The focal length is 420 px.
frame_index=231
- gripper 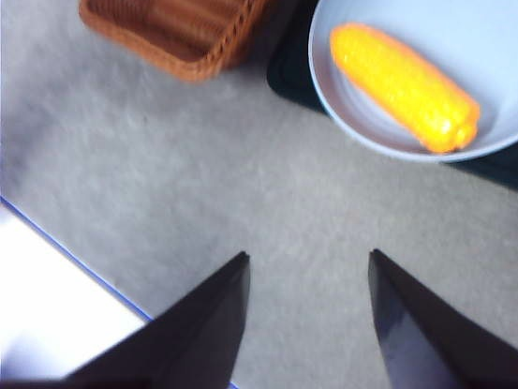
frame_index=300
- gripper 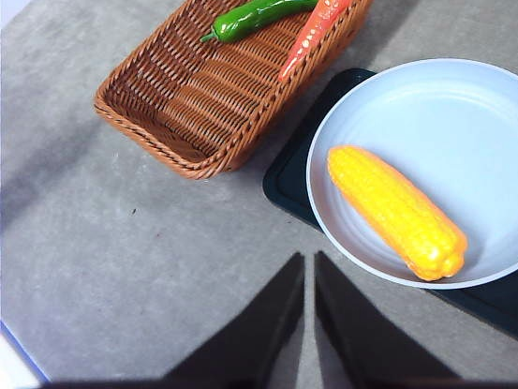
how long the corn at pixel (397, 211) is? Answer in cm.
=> 13.6 centimeters
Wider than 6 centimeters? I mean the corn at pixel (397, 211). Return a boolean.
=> false
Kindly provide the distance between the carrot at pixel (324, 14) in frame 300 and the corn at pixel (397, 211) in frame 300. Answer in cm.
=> 21.5 centimeters
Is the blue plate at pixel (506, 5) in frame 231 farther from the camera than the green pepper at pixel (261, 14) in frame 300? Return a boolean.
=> false
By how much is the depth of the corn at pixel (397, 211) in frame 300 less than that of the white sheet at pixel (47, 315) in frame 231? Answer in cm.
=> 11.0 centimeters
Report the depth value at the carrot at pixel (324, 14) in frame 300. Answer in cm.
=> 40.8 centimeters
